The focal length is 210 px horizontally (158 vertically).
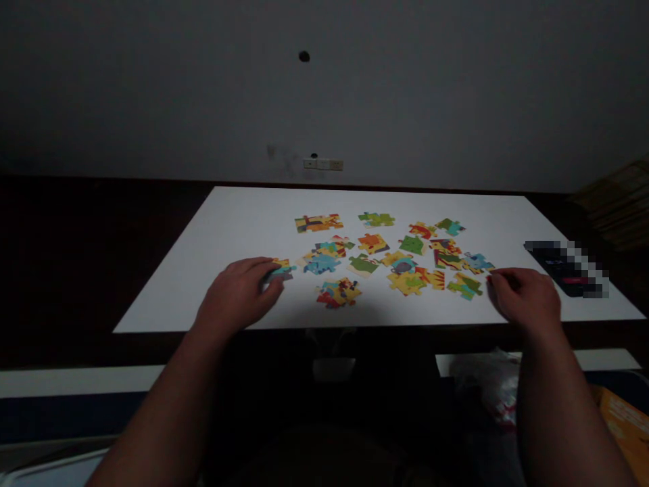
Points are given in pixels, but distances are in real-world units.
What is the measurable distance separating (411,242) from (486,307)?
209mm

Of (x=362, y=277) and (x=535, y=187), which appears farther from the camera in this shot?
(x=535, y=187)

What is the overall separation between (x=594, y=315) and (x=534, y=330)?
17.8cm

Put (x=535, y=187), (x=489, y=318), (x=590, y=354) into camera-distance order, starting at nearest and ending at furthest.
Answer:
1. (x=489, y=318)
2. (x=590, y=354)
3. (x=535, y=187)

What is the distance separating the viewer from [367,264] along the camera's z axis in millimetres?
409

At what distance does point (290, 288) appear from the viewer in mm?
385

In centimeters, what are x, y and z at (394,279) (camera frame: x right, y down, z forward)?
(13.5, 9.0, 38.4)

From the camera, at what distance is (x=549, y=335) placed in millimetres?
268

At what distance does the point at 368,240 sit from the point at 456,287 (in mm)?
209

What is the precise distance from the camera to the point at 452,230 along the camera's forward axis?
1.519 ft

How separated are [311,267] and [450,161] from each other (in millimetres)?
1505

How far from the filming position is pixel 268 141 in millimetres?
1274

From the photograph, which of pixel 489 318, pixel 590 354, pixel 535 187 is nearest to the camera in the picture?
pixel 489 318

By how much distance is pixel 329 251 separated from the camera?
42.9 cm

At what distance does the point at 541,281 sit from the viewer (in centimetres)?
31.3

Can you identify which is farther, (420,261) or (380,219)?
(380,219)

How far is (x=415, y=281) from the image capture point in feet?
1.237

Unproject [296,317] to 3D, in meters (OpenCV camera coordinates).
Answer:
(-0.042, 0.158, 0.348)

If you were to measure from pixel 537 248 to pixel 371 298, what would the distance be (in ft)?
1.370

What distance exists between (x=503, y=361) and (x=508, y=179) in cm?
155.2

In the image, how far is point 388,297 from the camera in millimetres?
360

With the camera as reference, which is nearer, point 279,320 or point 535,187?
point 279,320

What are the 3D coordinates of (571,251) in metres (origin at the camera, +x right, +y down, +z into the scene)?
(0.537, 0.025, 0.385)
